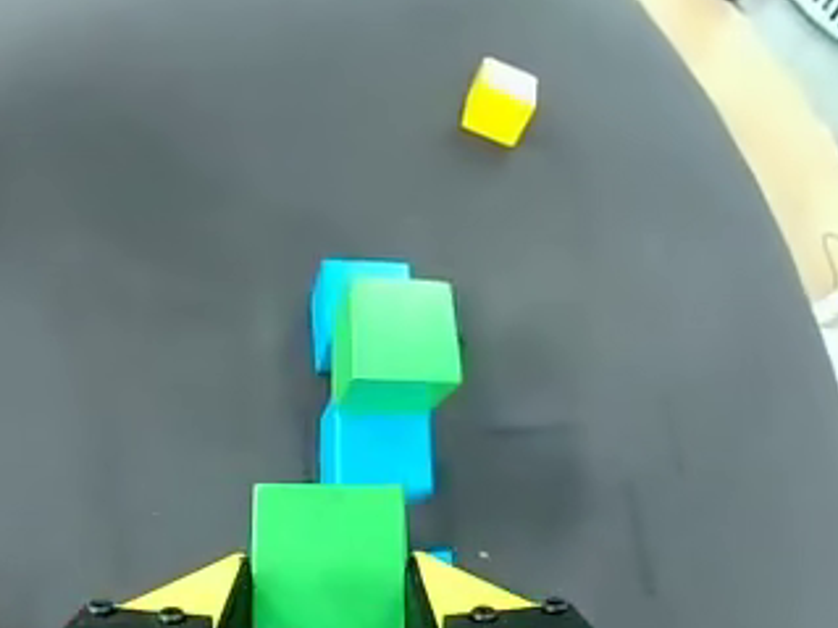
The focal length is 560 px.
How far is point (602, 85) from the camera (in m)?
0.321
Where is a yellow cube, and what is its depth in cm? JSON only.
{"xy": [503, 90], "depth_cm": 24.3}
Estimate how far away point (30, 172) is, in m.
0.213
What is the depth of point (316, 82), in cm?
26.4
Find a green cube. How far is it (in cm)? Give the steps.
Location: (327, 547)
Endpoints: (250, 560), (405, 560)
Size in pixels = 405 - 250 = 155 px
Actual size ~ 2.9 cm
Distance = focal length * actual size / size in pixels = 560 * 2.9 / 155 = 10.5 cm
